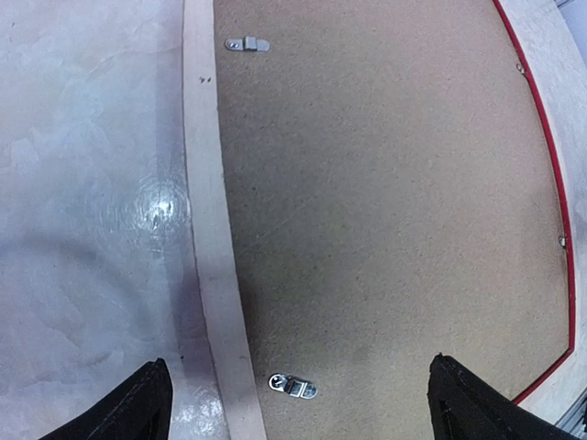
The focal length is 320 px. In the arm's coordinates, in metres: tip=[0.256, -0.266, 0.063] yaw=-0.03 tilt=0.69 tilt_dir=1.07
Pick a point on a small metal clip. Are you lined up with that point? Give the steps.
Small metal clip: pixel (286, 384)
Where the gripper would land, going straight down: (260, 347)
Offset right in the picture ≈ 0.013 m
Offset up in the picture ≈ -0.020 m
Picture right, in the arm's axes = (cos(yaw), sin(yaw)) = (cos(-0.03), sin(-0.03)) = (1.000, -0.030)
Picture up, in the arm's axes = (-sin(yaw), cos(yaw)) = (0.030, 1.000)
Move = offset right * picture right + offset up * picture up = 0.013 * (1.000, -0.030) + (-0.020) * (0.030, 1.000) = (0.012, -0.020) m
Target = tip + move = (0.256, -0.266) + (0.012, -0.020) = (0.268, -0.286) m
Distance to move = sqrt(0.012^2 + (-0.020)^2) = 0.023 m
Lined up (within 0.02 m)? 0.023 >= 0.02, so no
